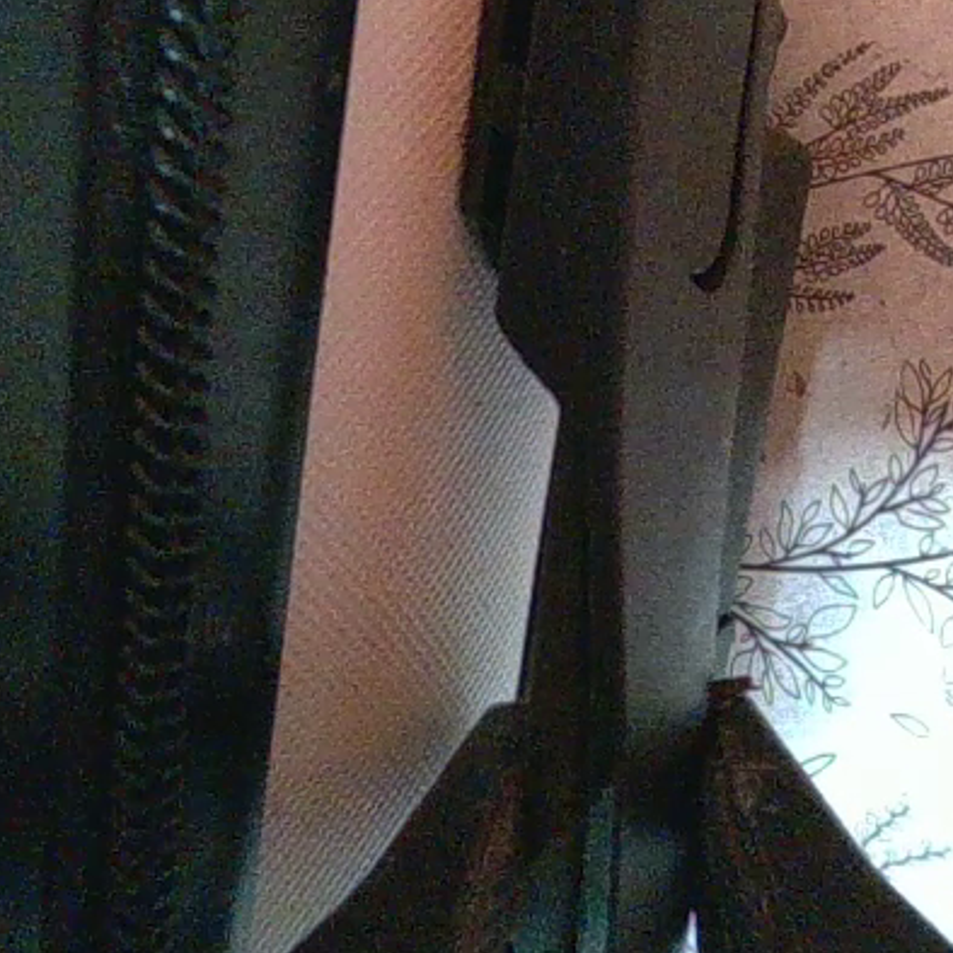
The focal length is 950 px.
Question: When the zipper at (180,325) is spotted after the side handle at (654,204) during a straight side-to-side glance across the photo, toward which side, left or right, is the glance moving?
(A) right (B) left
Answer: B

Question: To help a person at the camera spot the side handle at (654,204), should I tell them it's right or left of the zipper at (180,325)?
(A) left (B) right
Answer: B

